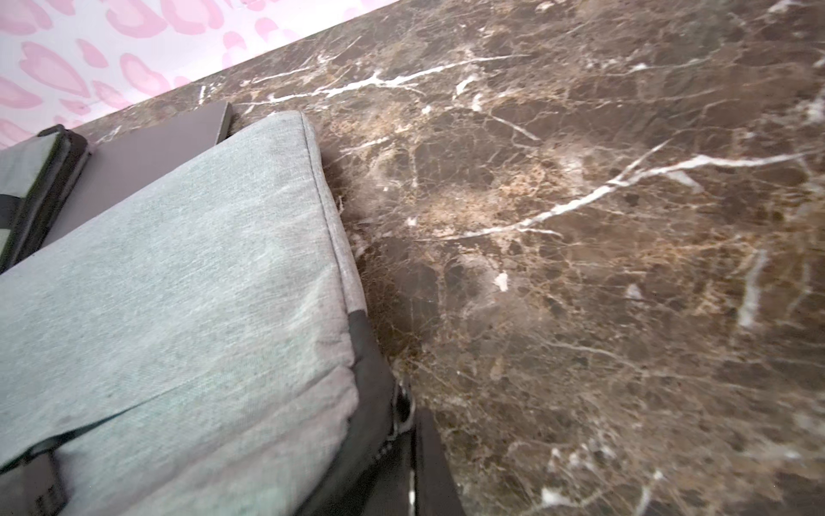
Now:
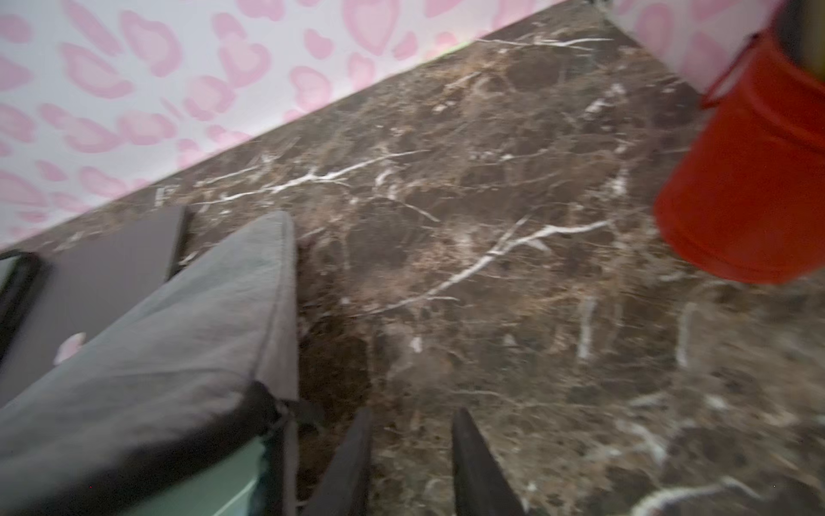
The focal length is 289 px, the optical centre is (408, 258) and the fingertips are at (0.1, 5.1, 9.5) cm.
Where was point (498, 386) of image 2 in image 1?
[614, 346]
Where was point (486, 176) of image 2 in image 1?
[607, 89]
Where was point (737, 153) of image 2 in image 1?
out of view
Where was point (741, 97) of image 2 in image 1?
out of view
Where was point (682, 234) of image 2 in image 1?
out of view
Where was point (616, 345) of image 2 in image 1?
[800, 317]
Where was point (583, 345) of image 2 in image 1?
[746, 311]
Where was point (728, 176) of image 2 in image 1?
out of view
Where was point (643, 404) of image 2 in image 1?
out of view
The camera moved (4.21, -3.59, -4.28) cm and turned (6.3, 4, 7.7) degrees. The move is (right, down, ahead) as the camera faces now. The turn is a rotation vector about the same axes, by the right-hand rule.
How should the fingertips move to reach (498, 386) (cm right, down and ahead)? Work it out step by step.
Match in image 1: (614, 346)
Lens distortion: small
Corrected for the turn = (614, 346) rotated by (-6.3, -4, -7.7) degrees = (603, 350)
Parallax in x = 603 - 498 = 105 px
Pixels from centre = 603 - 408 = 195 px
Depth = (focal length × move right - pixels from centre × move ahead) / parallax = (289 × 4.21 - 195 × (-4.28)) / 105 = (1216.69 - (-834.6)) / 105 = 2051.29 / 105 = 19.5 cm
Right of the camera ≈ 6.1 cm
Down from the camera ≈ 8.1 cm
Offset = (right, down, depth) - fingertips = (6.1, 8.1, 19.5) - (0.1, 5.1, 9.5) = (6.0, 3.0, 10.0) cm
If I closed now, would that point be between the fingertips? no
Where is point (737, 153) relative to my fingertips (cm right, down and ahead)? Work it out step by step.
Match in image 1: out of view, so can't triangulate
Estimated depth ≈ 14.4 cm
Right of the camera ≈ 16.4 cm
Down from the camera ≈ -4.9 cm
Offset = (right, down, depth) - fingertips = (16.4, -4.9, 14.4) - (0.1, 5.1, 9.5) = (16.3, -10.0, 4.9) cm
If I closed now, would that point be between the fingertips? no
